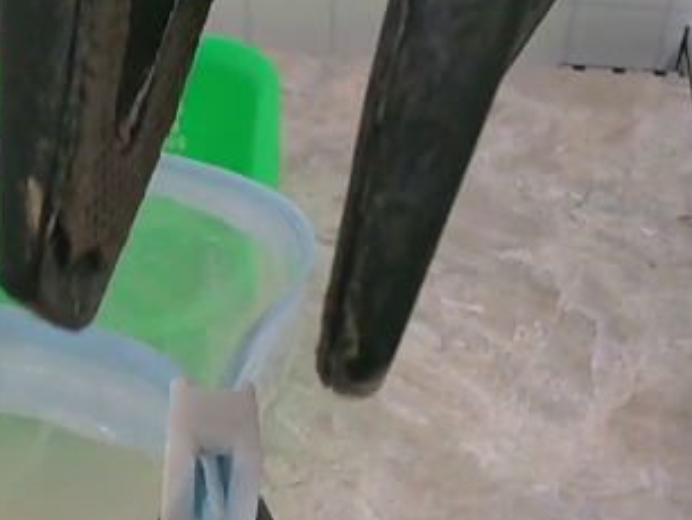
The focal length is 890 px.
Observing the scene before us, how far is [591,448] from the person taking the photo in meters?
0.443

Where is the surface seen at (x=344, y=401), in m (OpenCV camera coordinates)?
(-0.002, 0.072, 0.461)

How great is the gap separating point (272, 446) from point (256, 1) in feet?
1.598

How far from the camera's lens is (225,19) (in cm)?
81.4

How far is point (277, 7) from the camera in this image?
798mm

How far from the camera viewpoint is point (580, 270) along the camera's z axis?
0.535 m

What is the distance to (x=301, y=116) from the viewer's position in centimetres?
66.3

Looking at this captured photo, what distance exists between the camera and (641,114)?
0.657 metres

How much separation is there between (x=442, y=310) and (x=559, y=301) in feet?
0.212

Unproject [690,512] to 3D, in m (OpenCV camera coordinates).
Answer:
(0.149, 0.110, 0.418)

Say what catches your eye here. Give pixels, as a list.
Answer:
- white slider (211, 464)

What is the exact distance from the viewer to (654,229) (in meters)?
0.563

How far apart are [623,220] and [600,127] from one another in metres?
0.102

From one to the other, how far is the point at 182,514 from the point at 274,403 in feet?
1.247

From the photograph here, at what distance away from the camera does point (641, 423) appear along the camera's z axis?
45.4cm
